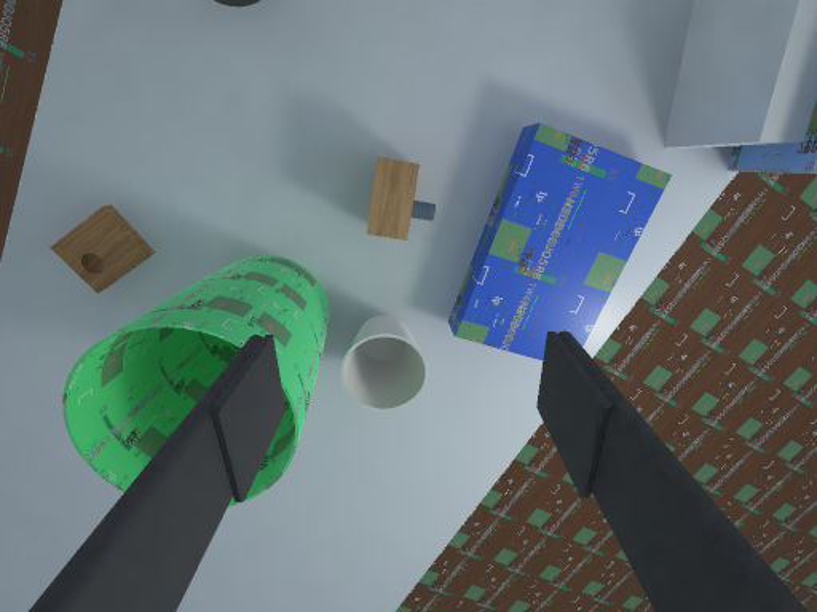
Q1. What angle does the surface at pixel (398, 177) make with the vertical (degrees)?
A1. 90

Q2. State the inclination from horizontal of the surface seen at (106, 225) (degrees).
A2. 1

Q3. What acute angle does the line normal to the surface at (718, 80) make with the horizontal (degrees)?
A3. 0

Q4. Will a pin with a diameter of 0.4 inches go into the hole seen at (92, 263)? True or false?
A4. true

